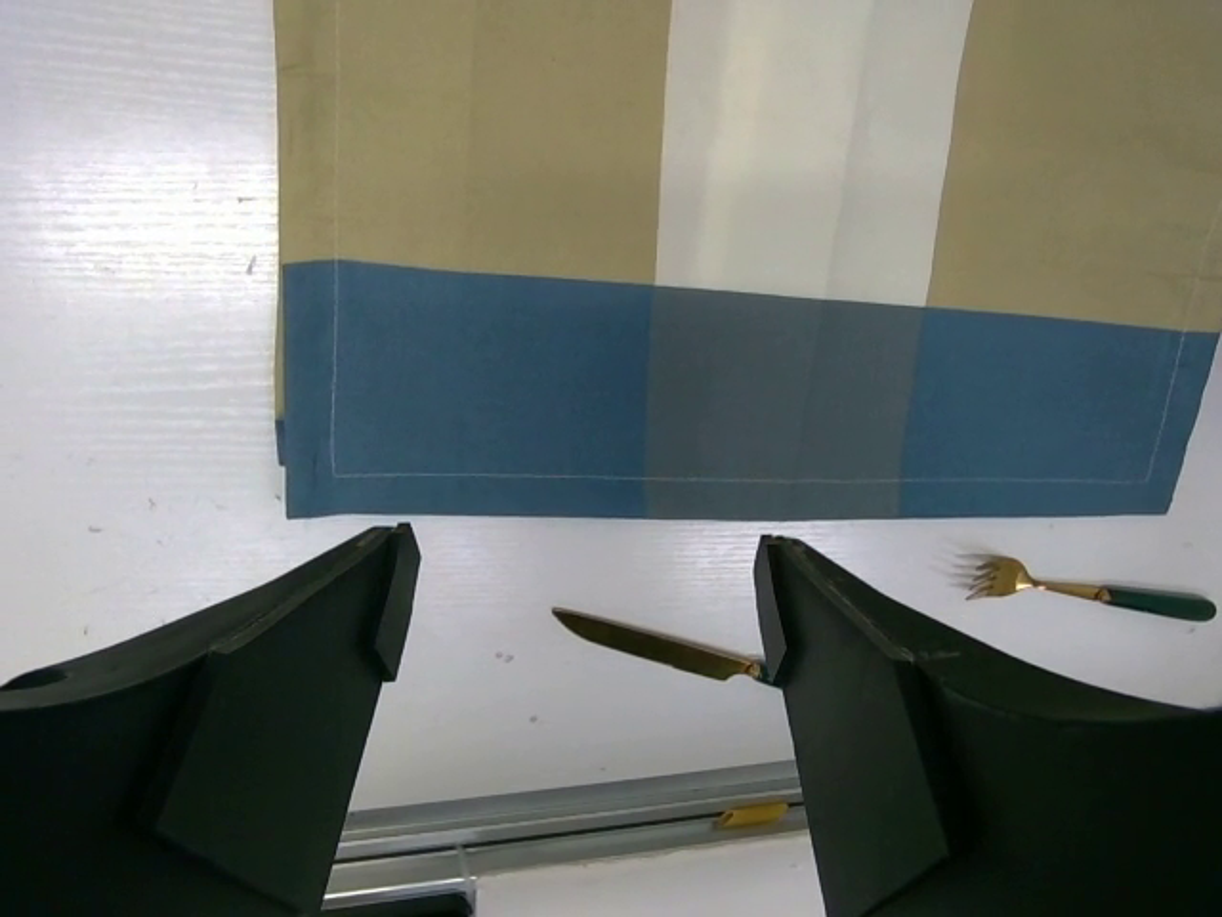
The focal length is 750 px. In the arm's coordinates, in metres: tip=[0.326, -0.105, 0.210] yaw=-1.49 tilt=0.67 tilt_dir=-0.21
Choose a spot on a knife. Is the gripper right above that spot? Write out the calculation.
Knife: at (650, 646)
Going straight down, the gripper lands at: (504, 396)
Offset right in the picture: about 0.071 m
Offset up in the picture: about -0.133 m
Picture right, in the arm's axes = (cos(yaw), sin(yaw)) = (cos(-1.49), sin(-1.49)) = (0.081, -0.997)
Picture up, in the arm's axes = (-sin(yaw), cos(yaw)) = (0.997, 0.081)
Move = offset right * picture right + offset up * picture up = 0.071 * (0.081, -0.997) + (-0.133) * (0.997, 0.081) = (-0.127, -0.082) m
Goal = tip + move = (0.326, -0.105) + (-0.127, -0.082) = (0.199, -0.187) m
Length of the move = sqrt((-0.127)^2 + (-0.082)^2) = 0.151 m
Lined up (within 0.02 m)? 0.151 >= 0.02, so no
